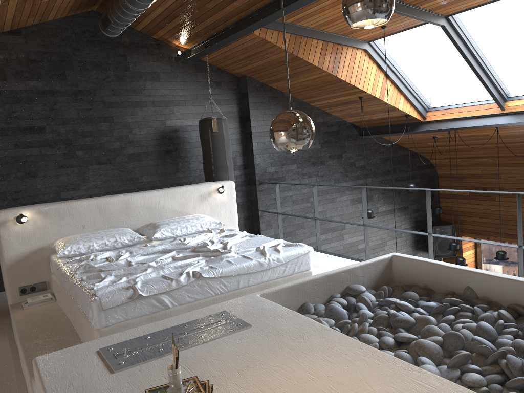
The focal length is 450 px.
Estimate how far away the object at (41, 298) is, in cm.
431.2
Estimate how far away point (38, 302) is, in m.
4.290
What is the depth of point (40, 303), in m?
4.301
